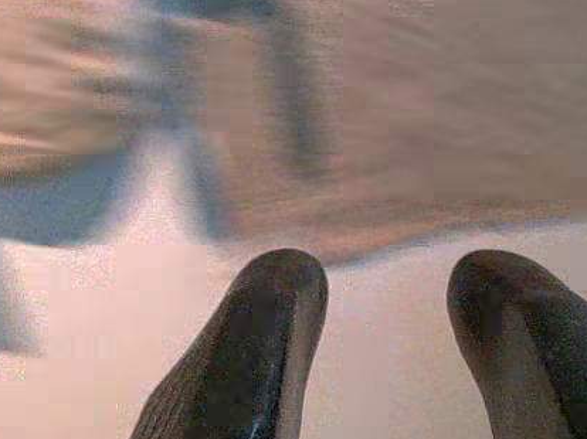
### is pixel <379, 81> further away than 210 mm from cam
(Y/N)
Y

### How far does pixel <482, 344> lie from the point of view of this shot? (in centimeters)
9.0 cm or so.

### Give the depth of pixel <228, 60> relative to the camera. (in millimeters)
I'd estimate 299 mm.

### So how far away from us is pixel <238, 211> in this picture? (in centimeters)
Close to 36.0 cm.

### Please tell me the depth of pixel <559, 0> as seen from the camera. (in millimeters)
I'd estimate 321 mm.

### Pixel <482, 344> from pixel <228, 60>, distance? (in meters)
0.240 m or so.

